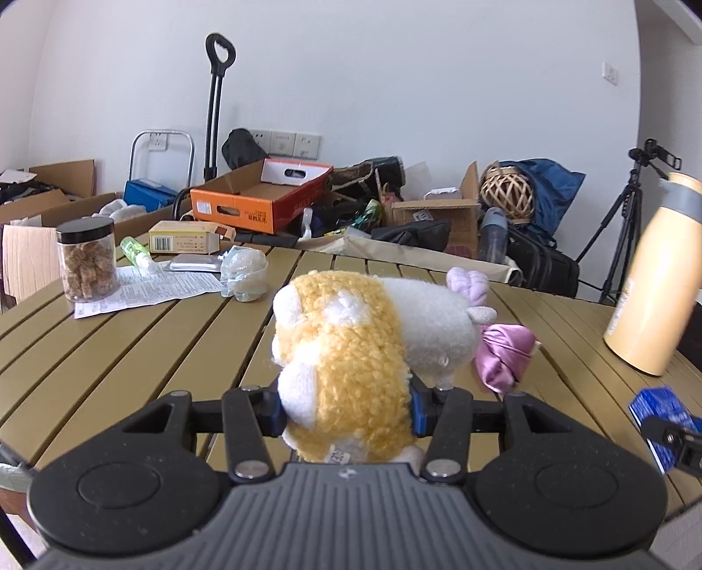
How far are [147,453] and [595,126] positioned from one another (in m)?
1.59

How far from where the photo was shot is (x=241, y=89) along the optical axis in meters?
0.96

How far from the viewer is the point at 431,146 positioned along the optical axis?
3.419 ft

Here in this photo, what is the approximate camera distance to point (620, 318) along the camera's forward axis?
394 mm

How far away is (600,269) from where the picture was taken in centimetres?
115.1

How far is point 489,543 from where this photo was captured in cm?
3.8

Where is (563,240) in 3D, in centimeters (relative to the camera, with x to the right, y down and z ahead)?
(87.4, -21.8, 112.4)

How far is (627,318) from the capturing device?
1.232 ft

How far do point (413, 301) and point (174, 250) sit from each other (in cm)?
47.2

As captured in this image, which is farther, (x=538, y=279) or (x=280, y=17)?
(x=280, y=17)

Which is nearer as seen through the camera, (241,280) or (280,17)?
(241,280)

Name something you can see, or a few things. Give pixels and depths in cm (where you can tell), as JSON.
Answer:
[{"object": "snack jar", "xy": [88, 261], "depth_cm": 30.8}, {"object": "tissue pack", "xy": [661, 403]}, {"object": "crumpled plastic bag", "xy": [244, 274], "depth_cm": 37.1}, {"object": "slatted table", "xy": [132, 351], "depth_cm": 25.9}]

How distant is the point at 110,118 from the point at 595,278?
2.21 meters

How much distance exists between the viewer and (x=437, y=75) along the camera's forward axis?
3.093ft

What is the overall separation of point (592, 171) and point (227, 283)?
1.42 meters

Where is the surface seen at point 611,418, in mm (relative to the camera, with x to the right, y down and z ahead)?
(288, 137, 255)

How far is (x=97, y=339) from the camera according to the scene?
260 millimetres

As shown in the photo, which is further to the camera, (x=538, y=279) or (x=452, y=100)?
(x=452, y=100)
